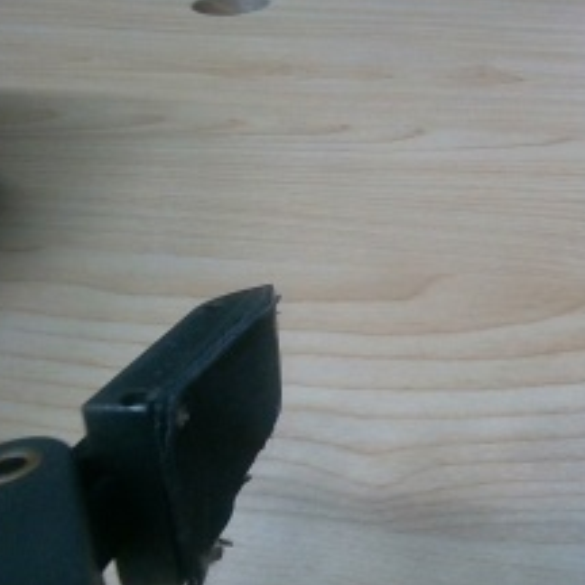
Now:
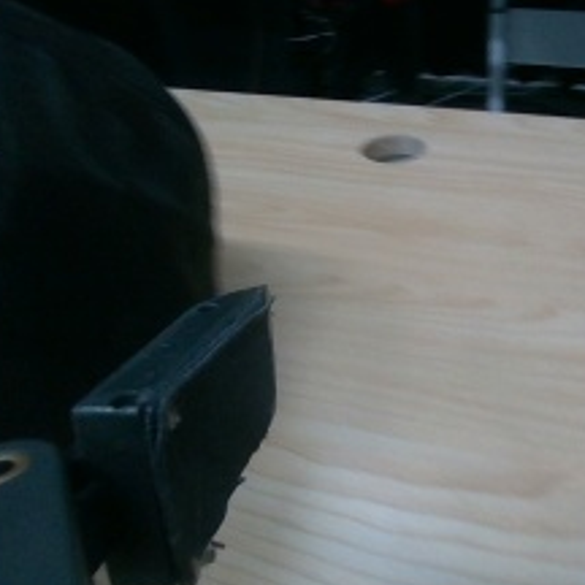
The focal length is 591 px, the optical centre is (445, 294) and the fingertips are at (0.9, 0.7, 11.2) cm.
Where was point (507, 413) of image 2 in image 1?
[371, 224]
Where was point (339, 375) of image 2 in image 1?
[159, 206]
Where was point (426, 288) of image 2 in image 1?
[269, 120]
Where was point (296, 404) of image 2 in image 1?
[104, 239]
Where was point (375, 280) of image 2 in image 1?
[205, 116]
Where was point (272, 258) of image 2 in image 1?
[72, 103]
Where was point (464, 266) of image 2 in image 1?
[315, 99]
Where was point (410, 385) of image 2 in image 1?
[251, 209]
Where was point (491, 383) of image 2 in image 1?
[351, 198]
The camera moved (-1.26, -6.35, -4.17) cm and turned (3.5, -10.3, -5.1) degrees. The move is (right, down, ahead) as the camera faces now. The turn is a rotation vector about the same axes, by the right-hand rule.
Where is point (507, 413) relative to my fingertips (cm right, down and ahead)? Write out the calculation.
In image 1: (371, 224)
Lens distortion: small
Without the rotation = (371, 224) rotated by (-3.5, 10.3, 5.1) degrees = (483, 259)
Disparity in y = 259 - 413 = -154 px
Pixels from centre = 259 - 294 = -35 px
Depth = (focal length * move down - pixels from centre * move ahead) / disparity = (591 * (-6.35) - (-35) * (-4.17)) / (-154) = (-3752.85 - 145.95) / (-154) = -3898.8 / (-154) = 25.3 cm
Right of the camera = (x - centre x) * depth / focal length = (507 - 445) * 25.3 / 591 = 2.7 cm
Down from the camera = (y - centre y) * depth / focal length = (413 - 294) * 25.3 / 591 = 5.1 cm
From the fingertips = (right, down, depth) - fingertips = (2.7, 5.1, 25.3) - (0.9, 0.7, 11.2) = (1.8, 4.4, 14.1) cm
Between the fingers? no
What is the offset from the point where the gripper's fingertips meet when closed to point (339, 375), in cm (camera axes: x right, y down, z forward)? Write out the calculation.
In image 1: (159, 206)
Lens distortion: small
Without the rotation = (159, 206) rotated by (-3.5, 10.3, 5.1) degrees = (289, 228)
Disparity in y = 228 - 375 = -147 px
Pixels from centre = 228 - 294 = -66 px
Depth = (focal length * move down - pixels from centre * move ahead) / disparity = (591 * (-6.35) - (-66) * (-4.17)) / (-147) = (-3752.85 - 275.22) / (-147) = -4028.07 / (-147) = 27.4 cm
Right of the camera = (x - centre x) * depth / focal length = (339 - 445) * 27.4 / 591 = -4.9 cm
Down from the camera = (y - centre y) * depth / focal length = (375 - 294) * 27.4 / 591 = 3.8 cm
From the fingertips = (right, down, depth) - fingertips = (-4.9, 3.8, 27.4) - (0.9, 0.7, 11.2) = (-5.8, 3.1, 16.2) cm
Between the fingers? no
